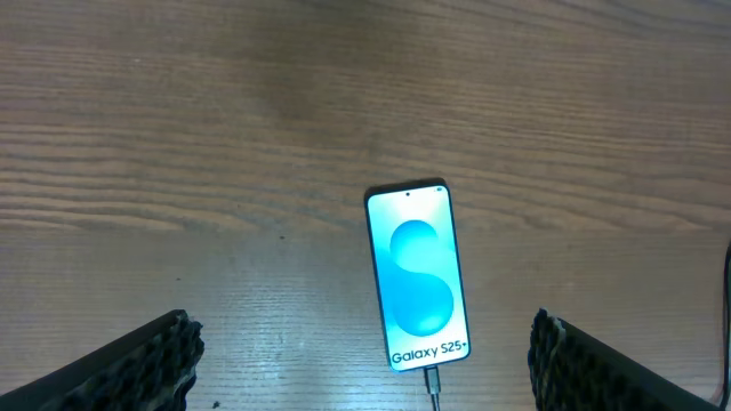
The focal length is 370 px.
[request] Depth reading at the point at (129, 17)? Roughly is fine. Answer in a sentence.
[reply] That's 29 cm.
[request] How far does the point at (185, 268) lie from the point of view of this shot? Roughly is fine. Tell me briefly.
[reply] Around 30 cm.
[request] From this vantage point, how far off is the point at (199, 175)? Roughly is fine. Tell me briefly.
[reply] Estimated at 30 cm.
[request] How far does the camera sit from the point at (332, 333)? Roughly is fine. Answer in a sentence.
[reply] I'd say 32 cm.
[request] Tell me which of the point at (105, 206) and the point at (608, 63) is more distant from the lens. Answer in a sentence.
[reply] The point at (608, 63), it's more distant.
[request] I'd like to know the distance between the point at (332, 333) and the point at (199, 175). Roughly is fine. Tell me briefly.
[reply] Approximately 17 cm.
